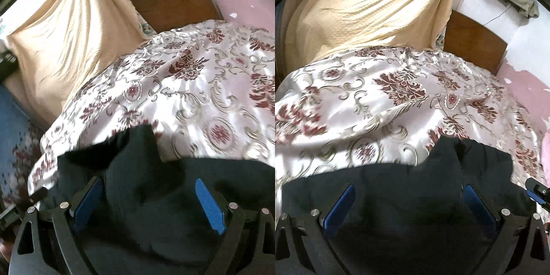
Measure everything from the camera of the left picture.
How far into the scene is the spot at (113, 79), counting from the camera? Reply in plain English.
Maybe 57.9cm.
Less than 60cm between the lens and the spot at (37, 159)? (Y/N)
N.
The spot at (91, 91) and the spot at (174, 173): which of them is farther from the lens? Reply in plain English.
The spot at (91, 91), it's more distant.
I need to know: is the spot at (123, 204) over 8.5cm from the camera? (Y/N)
Y.
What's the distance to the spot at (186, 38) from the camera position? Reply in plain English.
The spot at (186, 38) sits about 60.4cm away.
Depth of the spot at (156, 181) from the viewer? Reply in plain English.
15.5cm or so.
